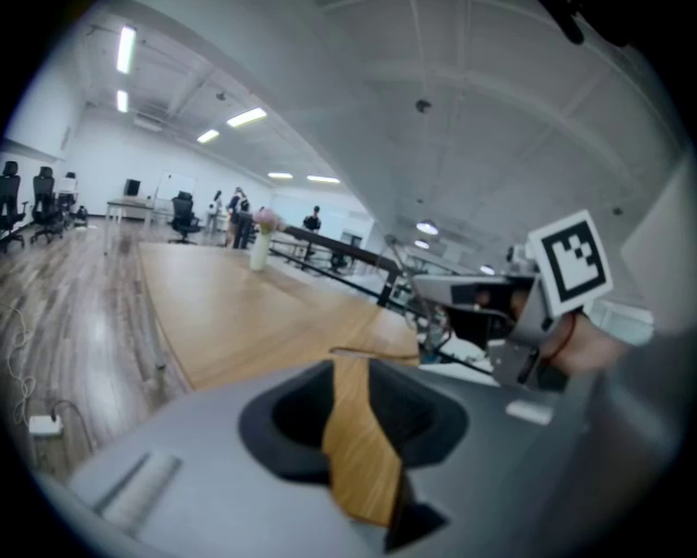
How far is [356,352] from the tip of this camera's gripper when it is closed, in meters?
0.31

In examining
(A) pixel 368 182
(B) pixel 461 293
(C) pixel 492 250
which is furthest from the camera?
(C) pixel 492 250

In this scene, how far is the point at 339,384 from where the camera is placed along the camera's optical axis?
27.2cm

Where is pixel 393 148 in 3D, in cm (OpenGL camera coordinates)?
(93.3, 273.5, -282.9)

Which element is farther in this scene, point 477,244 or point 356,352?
point 477,244

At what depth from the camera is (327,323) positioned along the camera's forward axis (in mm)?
490

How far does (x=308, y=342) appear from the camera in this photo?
0.37m

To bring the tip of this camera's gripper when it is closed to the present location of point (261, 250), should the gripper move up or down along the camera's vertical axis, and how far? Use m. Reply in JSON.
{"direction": "up", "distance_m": 0.190}

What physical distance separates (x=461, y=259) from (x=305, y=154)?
6098mm

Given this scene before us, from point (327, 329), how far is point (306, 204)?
18.300 feet

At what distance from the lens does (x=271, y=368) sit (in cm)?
25.0

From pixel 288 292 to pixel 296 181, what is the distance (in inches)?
234.57

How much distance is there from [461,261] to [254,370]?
6620mm

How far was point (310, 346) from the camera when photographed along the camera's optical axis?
35.5 centimetres

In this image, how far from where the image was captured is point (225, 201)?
171.47 inches

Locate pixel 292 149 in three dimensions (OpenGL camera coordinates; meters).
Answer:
(-1.538, 3.530, -3.643)

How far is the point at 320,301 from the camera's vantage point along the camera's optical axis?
0.65m

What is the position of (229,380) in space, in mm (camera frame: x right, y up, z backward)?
(-181, -153, -191)

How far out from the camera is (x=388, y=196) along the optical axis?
4.33 meters

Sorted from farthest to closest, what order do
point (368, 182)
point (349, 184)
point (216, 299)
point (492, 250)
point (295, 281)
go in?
point (492, 250) → point (368, 182) → point (349, 184) → point (295, 281) → point (216, 299)

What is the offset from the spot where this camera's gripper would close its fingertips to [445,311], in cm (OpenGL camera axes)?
(10.5, 1.6, -6.3)

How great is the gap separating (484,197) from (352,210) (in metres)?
3.63

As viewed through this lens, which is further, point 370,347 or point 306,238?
point 306,238

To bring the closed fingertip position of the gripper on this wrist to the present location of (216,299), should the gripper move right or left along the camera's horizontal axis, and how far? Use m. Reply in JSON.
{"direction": "left", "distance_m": 0.369}

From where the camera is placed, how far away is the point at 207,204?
13.005ft

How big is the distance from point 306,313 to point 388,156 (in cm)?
396.4

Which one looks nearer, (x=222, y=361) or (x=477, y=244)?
(x=222, y=361)
